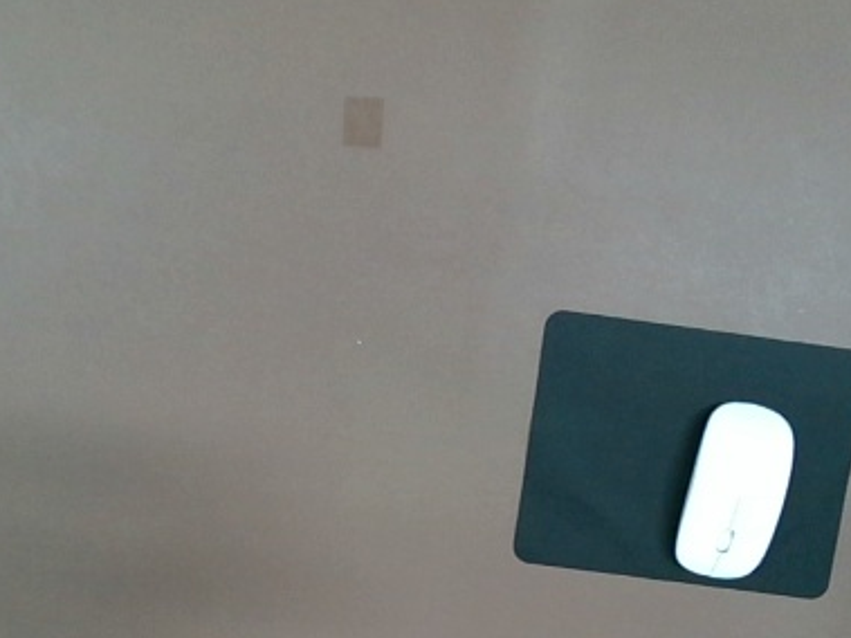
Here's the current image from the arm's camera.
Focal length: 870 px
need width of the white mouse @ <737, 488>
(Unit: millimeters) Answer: 59 millimeters
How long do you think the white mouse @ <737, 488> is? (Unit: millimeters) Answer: 112 millimeters
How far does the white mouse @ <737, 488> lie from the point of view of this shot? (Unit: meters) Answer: 0.550 meters
